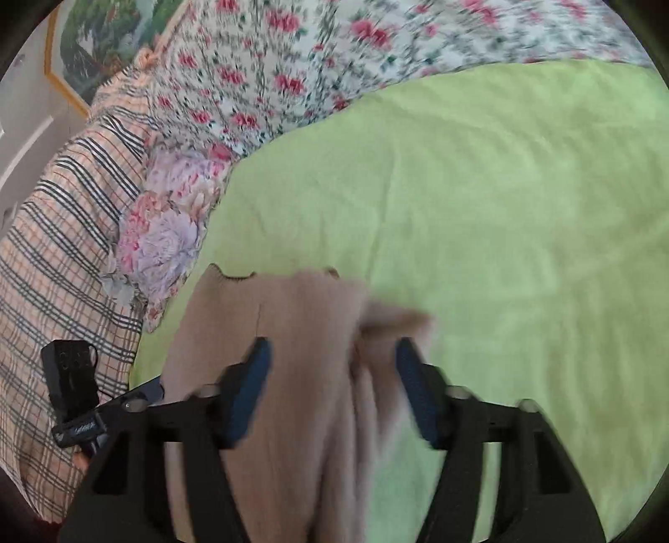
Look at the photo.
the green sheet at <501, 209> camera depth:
0.16m
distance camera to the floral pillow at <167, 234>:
0.46m
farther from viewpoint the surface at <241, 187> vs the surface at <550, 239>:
the surface at <241, 187>
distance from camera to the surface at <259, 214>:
0.35m
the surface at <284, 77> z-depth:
0.28m
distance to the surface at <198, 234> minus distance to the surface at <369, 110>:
0.20m
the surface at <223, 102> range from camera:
0.36m
